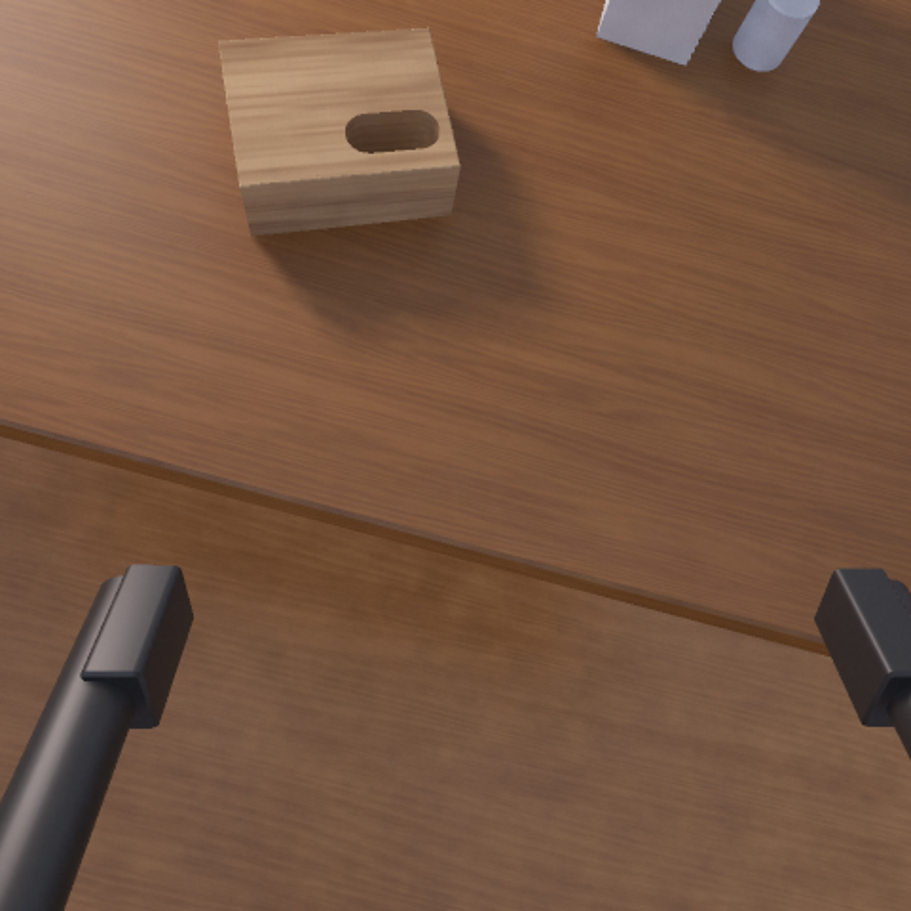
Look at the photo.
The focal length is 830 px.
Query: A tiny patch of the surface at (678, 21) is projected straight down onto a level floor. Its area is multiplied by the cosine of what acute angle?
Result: 90 deg
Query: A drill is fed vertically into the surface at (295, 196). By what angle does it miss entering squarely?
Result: 90 deg
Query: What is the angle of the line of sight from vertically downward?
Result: 17 deg
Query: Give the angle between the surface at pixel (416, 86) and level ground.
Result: 0 deg
